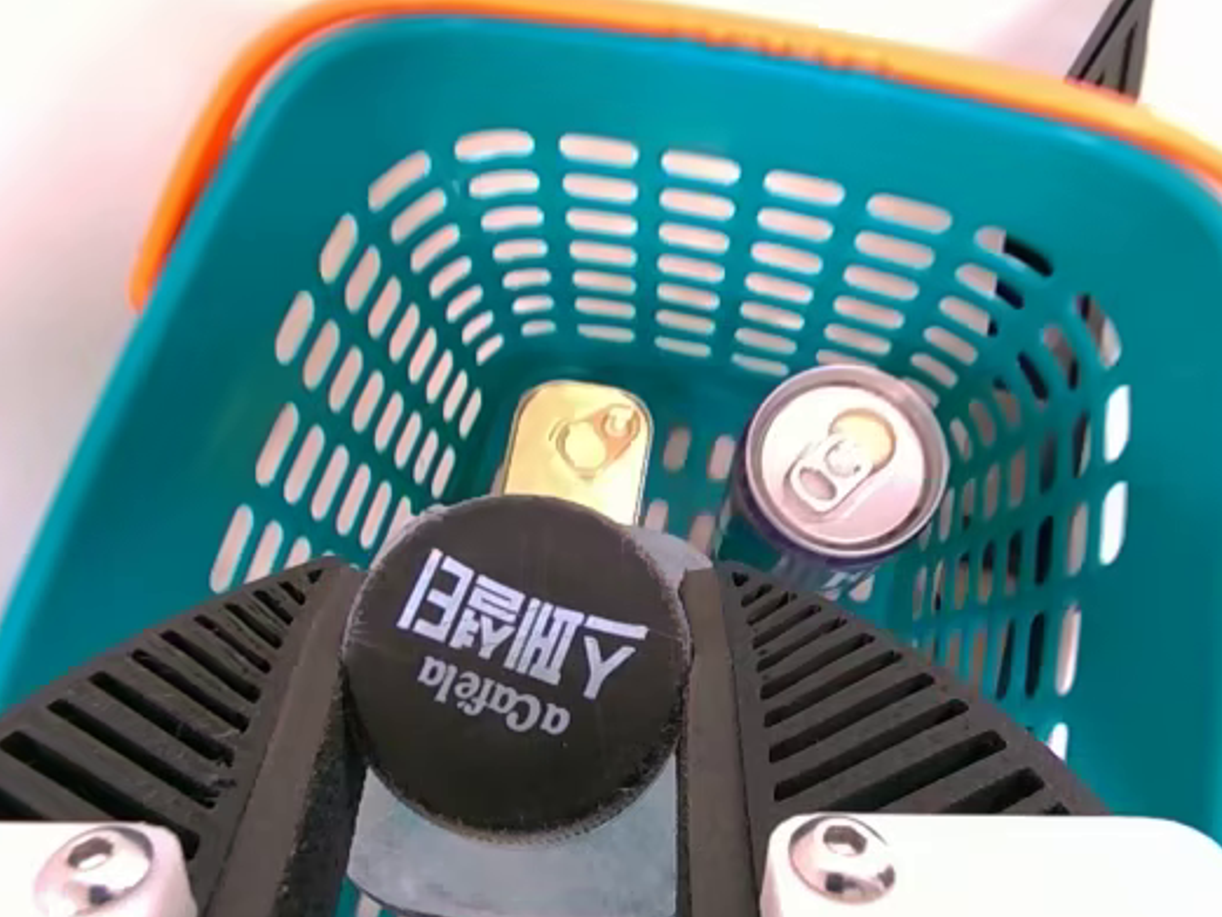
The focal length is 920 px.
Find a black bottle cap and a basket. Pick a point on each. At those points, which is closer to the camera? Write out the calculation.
Black bottle cap: pixel (519, 739), depth ≈ 9.9 cm
Basket: pixel (102, 552), depth ≈ 21.1 cm
Comparison: 9.9 < 21.1
Closer to the camera: black bottle cap
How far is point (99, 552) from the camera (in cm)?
21.1
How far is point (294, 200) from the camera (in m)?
0.253
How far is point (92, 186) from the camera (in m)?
0.350
